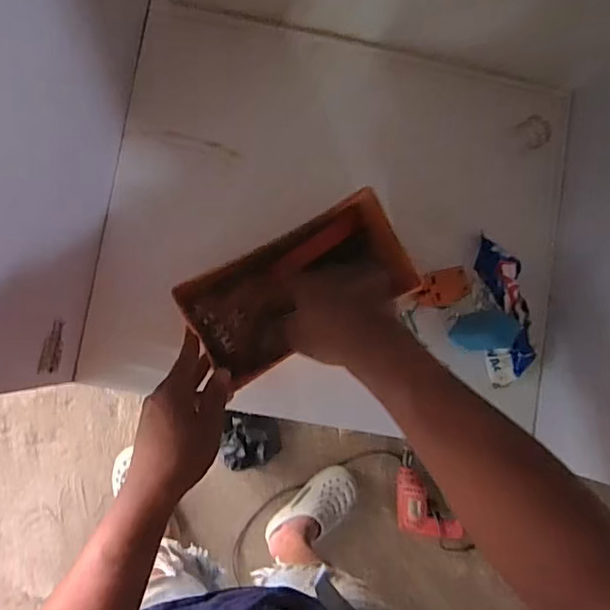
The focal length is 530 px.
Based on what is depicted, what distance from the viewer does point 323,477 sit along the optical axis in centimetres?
138.6

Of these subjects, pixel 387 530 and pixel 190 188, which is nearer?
pixel 190 188

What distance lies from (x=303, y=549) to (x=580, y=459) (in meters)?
0.82

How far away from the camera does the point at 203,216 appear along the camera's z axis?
0.62 metres

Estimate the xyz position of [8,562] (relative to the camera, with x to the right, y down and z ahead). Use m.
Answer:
(-0.778, 0.673, 1.305)

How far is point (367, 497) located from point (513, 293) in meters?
1.03

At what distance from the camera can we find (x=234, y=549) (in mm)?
1384

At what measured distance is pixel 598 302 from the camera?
61.5 cm

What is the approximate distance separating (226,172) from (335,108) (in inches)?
6.09

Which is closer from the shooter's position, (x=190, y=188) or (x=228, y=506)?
(x=190, y=188)

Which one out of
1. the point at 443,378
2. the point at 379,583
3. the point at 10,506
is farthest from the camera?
the point at 379,583

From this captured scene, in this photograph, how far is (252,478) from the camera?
56.17 inches

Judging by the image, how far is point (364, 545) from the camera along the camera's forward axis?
4.926 ft

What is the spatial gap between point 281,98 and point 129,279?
10.90 inches

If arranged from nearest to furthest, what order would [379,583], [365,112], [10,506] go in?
[365,112], [10,506], [379,583]

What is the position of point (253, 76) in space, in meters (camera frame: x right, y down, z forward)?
(-0.061, -0.264, 0.613)

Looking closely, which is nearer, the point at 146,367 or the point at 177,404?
the point at 177,404

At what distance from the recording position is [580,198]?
0.64m

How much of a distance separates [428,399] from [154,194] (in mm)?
384

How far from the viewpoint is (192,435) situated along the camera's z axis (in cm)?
45.4

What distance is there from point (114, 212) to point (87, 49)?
0.17 m

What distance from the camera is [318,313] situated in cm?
49.1

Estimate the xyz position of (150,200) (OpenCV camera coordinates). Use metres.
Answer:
(-0.182, -0.122, 0.605)
